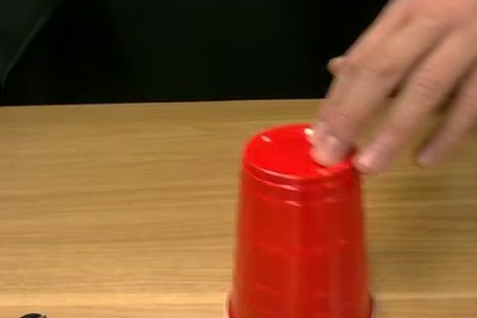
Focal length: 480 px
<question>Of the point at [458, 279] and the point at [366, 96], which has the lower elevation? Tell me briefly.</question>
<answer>The point at [458, 279] is lower.</answer>
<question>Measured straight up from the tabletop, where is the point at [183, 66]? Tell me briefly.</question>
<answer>Its height is 3.0 cm.</answer>
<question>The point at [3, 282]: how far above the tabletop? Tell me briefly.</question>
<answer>Its height is 0.0 cm.</answer>
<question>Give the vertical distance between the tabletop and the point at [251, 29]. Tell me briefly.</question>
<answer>Its height is 7.7 cm.</answer>
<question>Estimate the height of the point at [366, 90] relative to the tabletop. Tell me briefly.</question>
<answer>Its height is 14.5 cm.</answer>
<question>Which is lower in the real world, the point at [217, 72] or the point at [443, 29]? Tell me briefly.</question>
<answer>The point at [217, 72] is lower.</answer>
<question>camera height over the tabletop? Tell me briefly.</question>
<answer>The camera is at 22.8 cm.</answer>
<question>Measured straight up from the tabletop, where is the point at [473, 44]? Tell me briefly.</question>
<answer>Its height is 16.4 cm.</answer>
